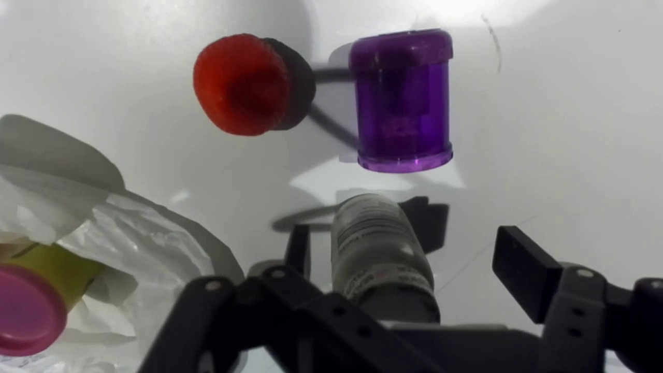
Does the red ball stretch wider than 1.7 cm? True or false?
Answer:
true
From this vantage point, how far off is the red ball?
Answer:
The red ball lies at roughly 16.1 cm from the camera.
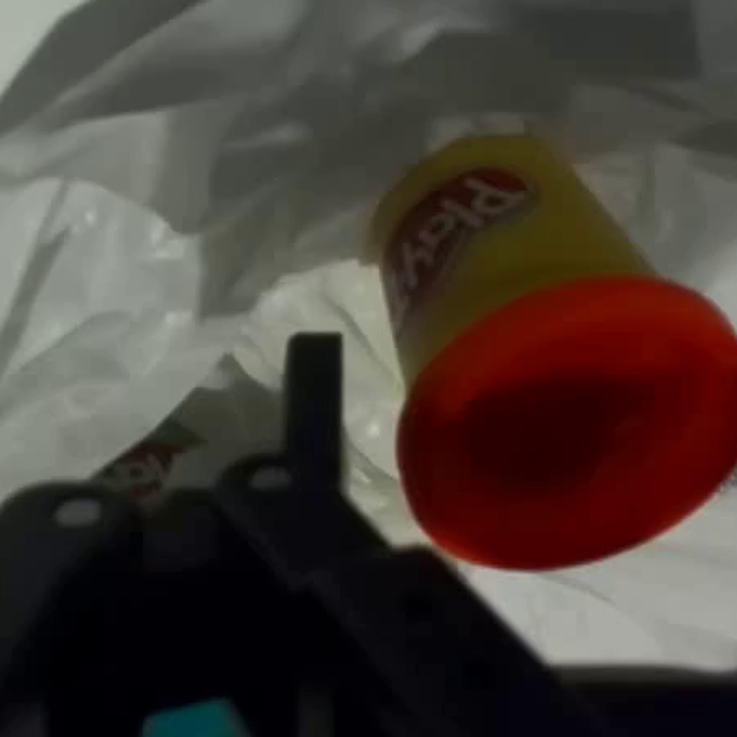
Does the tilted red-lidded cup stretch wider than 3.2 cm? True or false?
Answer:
true
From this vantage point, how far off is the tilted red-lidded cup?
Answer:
The tilted red-lidded cup lies at roughly 17.2 cm from the camera.
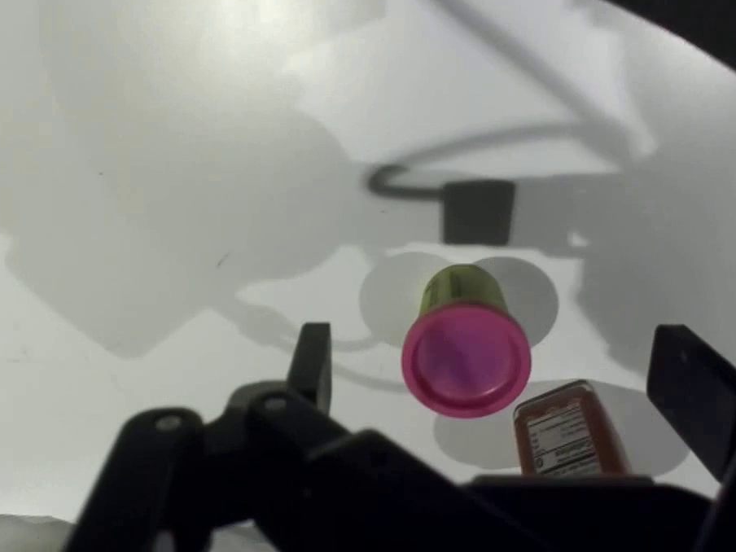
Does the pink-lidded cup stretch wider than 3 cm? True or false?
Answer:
true
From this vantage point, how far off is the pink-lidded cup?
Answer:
The pink-lidded cup lies at roughly 23.9 cm from the camera.
